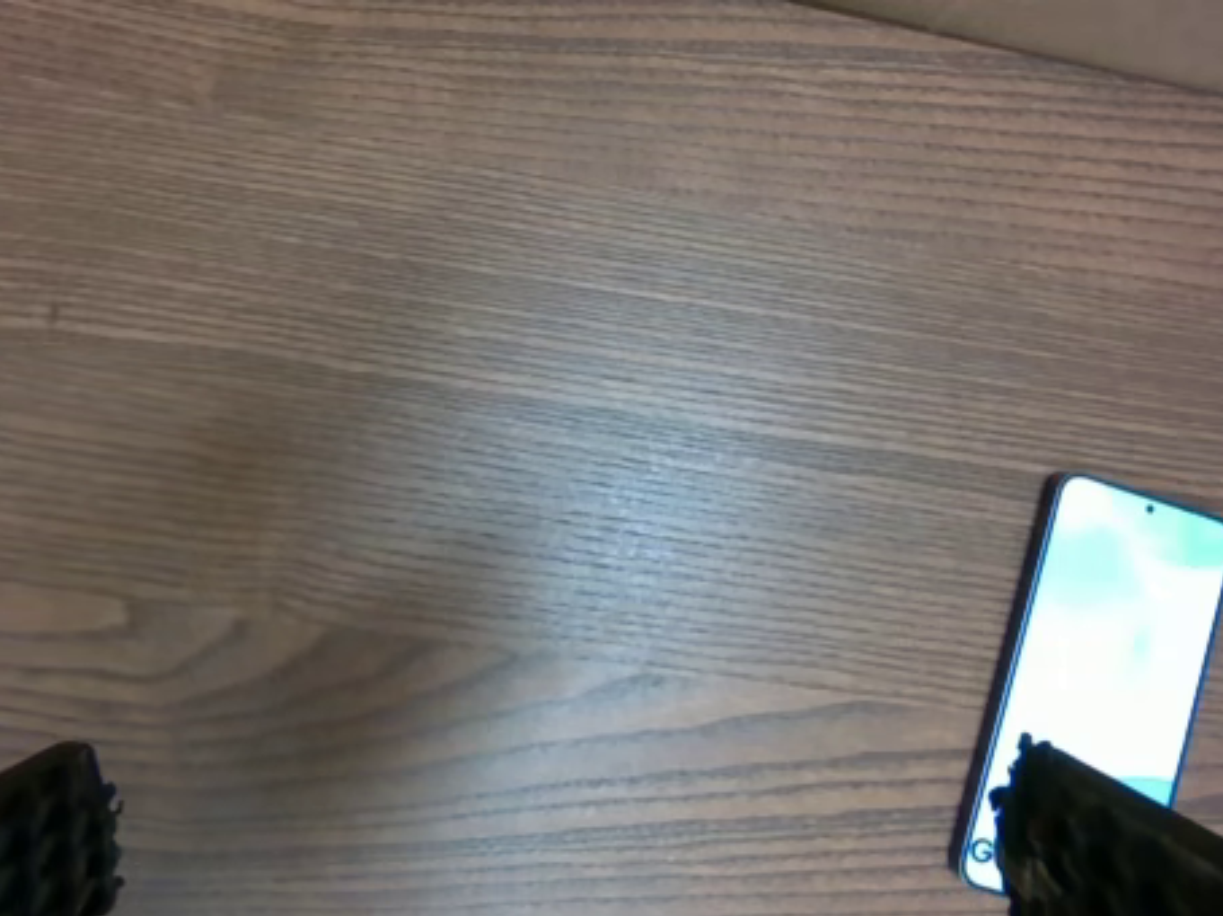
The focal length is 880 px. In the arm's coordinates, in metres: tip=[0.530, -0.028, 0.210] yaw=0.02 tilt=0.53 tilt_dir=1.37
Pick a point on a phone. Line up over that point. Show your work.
Phone: pixel (1113, 623)
Spot straight below the gripper: (451, 617)
Gap right in the image ≈ 0.246 m
Gap up in the image ≈ -0.002 m
Image right, in the arm's axes = (cos(yaw), sin(yaw)) = (cos(0.02), sin(0.02)) = (1.000, 0.020)
Image up, in the arm's axes = (-sin(yaw), cos(yaw)) = (-0.020, 1.000)
Move = gap right * image right + gap up * image up = 0.246 * (1.000, 0.020) + (-0.002) * (-0.020, 1.000) = (0.246, 0.003) m
Target = tip + move = (0.530, -0.028) + (0.246, 0.003) = (0.776, -0.025) m
Distance to move = sqrt(0.246^2 + 0.003^2) = 0.246 m
Lined up before moving (within 0.02 m)? 0.246 >= 0.02, so no
